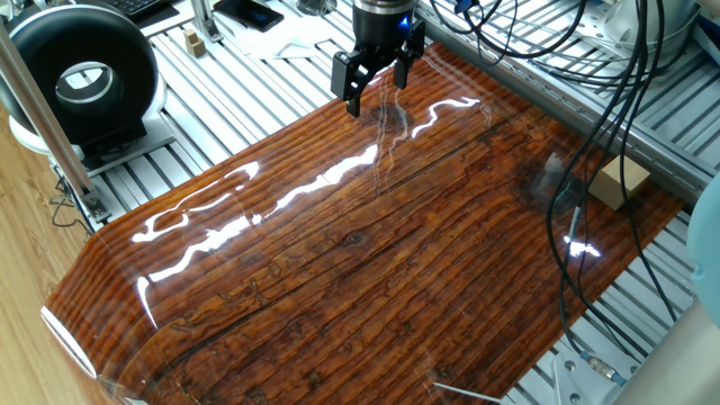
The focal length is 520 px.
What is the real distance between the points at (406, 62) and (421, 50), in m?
0.028
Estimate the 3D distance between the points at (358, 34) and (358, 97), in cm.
8.7
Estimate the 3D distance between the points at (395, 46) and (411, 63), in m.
0.062
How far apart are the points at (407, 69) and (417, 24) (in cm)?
6.5
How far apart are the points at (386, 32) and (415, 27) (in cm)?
9.0
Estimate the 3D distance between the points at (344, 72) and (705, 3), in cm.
38.4
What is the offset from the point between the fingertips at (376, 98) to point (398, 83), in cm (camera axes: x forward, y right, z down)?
1.4, 3.3, -2.4
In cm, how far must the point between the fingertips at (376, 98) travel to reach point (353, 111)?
5.0
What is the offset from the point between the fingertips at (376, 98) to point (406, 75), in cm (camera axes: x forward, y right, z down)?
-0.5, 4.3, -3.1
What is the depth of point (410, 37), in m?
0.714
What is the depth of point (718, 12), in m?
0.357
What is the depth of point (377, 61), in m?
0.660
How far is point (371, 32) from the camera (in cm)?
62.1
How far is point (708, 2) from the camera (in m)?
0.358
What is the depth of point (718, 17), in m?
0.362
